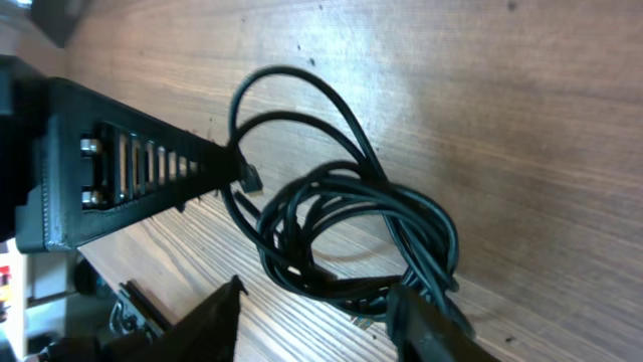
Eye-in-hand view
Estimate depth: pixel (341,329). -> Roughly 304 mm
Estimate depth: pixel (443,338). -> Roughly 63 mm
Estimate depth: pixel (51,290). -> Roughly 2055 mm
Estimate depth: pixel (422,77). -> Roughly 246 mm
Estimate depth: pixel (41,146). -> Roughly 122 mm
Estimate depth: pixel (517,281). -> Roughly 213 mm
